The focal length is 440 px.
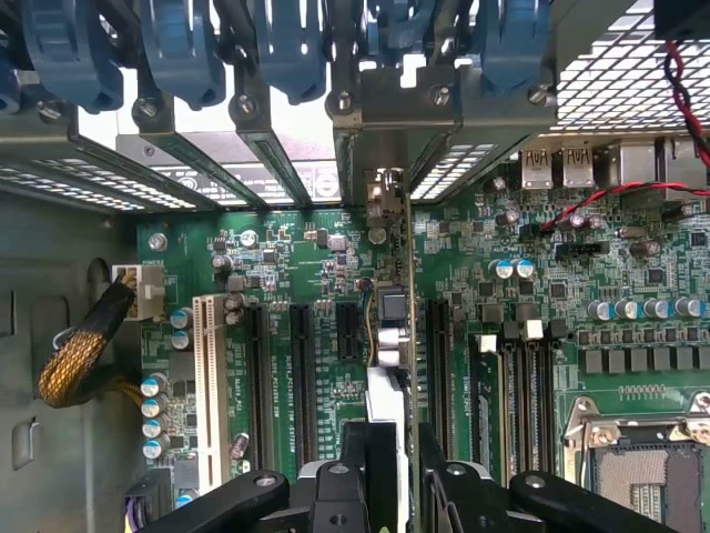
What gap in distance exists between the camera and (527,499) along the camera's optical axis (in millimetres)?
87

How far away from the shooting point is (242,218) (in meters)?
0.200

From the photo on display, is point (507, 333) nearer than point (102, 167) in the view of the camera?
No

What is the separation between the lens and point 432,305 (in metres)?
0.197

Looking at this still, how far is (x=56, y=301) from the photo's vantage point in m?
0.156

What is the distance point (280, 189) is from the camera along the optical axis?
169mm

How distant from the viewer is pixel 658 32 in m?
0.075

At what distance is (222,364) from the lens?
19.5 cm

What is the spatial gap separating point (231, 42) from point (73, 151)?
0.149ft

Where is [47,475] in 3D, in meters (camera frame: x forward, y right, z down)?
(0.148, -0.105, 0.070)

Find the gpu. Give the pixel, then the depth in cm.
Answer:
(395, 321), 14.3 cm

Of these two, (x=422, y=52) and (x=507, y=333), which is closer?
(x=422, y=52)

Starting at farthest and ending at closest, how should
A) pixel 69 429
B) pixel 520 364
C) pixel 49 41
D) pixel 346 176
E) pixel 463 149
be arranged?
pixel 520 364, pixel 69 429, pixel 346 176, pixel 463 149, pixel 49 41

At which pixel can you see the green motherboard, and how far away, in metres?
(531, 255), 0.201 metres

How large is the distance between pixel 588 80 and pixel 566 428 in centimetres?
15.3

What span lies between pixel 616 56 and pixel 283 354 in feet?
0.535

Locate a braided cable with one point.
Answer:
(83, 354)

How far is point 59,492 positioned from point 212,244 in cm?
10.9

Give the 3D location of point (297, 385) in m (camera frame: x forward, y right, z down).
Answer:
(0.200, -0.026, 0.052)

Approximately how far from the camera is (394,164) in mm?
124
